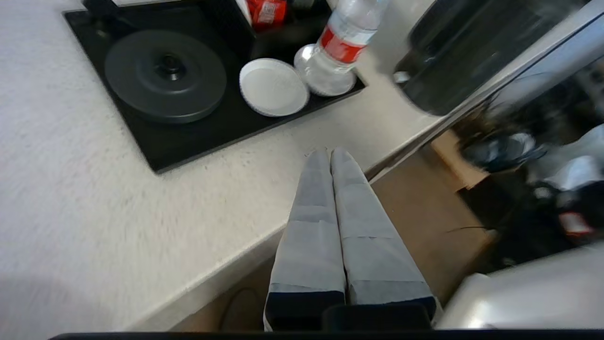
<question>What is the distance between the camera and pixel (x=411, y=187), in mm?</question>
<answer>I'd say 1628 mm.</answer>
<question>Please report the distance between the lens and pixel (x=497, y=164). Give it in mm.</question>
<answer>It's roughly 1442 mm from the lens.</answer>
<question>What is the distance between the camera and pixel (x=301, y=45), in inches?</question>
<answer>The camera is 19.6 in from pixel (x=301, y=45).</answer>
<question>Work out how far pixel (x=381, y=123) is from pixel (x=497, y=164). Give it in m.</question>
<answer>Around 1.225 m, point to point.</answer>
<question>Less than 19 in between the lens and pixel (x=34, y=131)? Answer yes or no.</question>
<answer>yes</answer>
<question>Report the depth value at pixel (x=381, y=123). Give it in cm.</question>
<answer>Depth: 51.1 cm.</answer>
